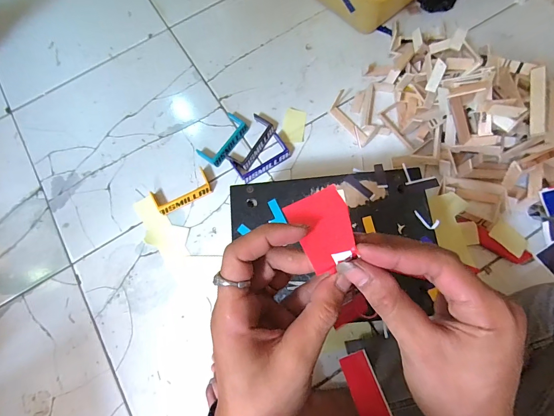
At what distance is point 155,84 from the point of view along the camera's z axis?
2.266ft

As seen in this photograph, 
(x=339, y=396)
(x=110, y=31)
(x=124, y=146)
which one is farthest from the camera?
(x=110, y=31)

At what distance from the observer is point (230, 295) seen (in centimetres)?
19.1

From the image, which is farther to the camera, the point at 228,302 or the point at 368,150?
the point at 368,150

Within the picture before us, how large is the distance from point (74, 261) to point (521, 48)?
0.97 metres

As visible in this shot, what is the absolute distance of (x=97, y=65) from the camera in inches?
28.28

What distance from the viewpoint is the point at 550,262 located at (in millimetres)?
535

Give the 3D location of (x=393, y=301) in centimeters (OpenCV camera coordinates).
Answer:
(6.9, 5.5, 19.0)

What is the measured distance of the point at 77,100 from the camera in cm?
69.0

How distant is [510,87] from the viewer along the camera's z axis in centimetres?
51.4

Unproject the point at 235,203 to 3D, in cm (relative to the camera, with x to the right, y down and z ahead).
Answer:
(-6.0, -0.7, 46.0)

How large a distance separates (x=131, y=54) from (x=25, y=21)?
291mm

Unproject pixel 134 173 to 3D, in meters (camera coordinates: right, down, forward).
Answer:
(-0.281, -0.068, 0.635)

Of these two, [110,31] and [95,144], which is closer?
[95,144]

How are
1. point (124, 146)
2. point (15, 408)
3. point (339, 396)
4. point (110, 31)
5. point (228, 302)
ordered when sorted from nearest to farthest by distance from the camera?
point (228, 302) < point (339, 396) < point (15, 408) < point (124, 146) < point (110, 31)

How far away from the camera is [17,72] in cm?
72.5

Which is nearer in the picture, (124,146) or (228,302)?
(228,302)

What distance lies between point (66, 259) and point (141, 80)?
0.40m

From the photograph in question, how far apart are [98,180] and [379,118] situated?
56.7 centimetres

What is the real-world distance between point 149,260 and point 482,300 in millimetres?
528

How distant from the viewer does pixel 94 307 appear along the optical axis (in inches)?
21.98

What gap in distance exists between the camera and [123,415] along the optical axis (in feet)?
1.66

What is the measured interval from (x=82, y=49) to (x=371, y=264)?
838mm
